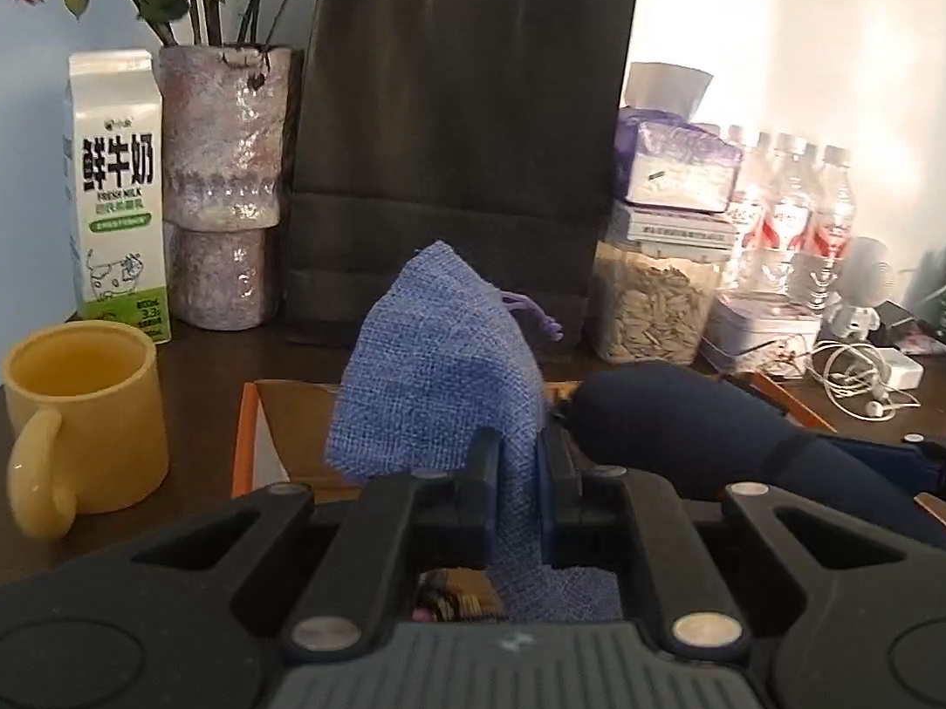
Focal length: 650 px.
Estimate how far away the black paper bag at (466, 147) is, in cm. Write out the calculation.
Actual span ≈ 25.2 cm
Endpoints: (299, 126), (610, 165)
Apparent span = √((610 − 299)² + (165 − 126)²) = 313 px
Distance = focal length × actual span ÷ apparent span = 650 × 25.2 ÷ 313 = 52.3 cm
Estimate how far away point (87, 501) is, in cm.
28.0
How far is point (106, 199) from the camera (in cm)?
41.2
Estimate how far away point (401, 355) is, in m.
0.160
